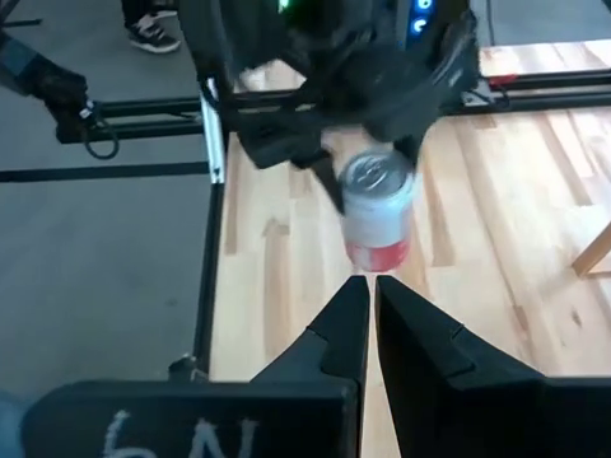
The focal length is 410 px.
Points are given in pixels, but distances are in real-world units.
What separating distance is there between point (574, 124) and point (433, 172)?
0.271m

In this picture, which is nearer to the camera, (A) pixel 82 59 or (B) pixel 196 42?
(B) pixel 196 42

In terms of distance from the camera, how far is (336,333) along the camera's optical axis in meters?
0.072

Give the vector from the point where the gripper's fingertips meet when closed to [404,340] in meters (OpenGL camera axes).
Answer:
(-0.001, -0.003, 0.032)

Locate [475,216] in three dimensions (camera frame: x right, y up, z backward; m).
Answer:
(0.243, 0.017, -0.574)

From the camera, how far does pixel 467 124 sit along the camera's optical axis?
2.214 feet

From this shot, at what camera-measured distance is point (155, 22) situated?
228.4 centimetres

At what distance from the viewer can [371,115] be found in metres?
0.249

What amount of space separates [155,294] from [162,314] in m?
0.085

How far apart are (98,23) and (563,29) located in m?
2.624

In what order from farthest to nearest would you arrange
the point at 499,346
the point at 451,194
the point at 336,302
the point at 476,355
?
the point at 451,194
the point at 499,346
the point at 336,302
the point at 476,355

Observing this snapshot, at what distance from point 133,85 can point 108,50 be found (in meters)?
0.373

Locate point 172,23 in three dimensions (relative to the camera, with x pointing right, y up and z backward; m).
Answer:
(-0.718, 1.116, -2.295)

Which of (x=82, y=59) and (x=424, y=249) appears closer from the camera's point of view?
(x=424, y=249)

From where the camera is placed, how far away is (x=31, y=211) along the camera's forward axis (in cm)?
174.5

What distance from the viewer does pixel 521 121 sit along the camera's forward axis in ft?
2.192

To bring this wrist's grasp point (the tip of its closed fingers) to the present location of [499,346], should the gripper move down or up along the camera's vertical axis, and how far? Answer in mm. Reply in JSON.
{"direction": "down", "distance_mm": 122}

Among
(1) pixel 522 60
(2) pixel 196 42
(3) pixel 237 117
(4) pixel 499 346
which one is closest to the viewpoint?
(2) pixel 196 42

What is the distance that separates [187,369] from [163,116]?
456 mm

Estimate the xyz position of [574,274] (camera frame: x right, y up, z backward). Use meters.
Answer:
(0.352, -0.059, -0.513)

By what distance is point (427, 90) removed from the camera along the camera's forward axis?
24.5cm

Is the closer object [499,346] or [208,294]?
[499,346]

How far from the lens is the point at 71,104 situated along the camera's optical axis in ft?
2.182

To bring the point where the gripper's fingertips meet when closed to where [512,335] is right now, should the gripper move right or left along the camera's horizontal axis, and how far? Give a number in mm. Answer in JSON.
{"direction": "right", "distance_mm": 229}

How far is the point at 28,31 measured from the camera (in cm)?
247.1

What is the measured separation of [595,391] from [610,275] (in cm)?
60.5

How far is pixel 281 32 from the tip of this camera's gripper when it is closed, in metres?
0.157
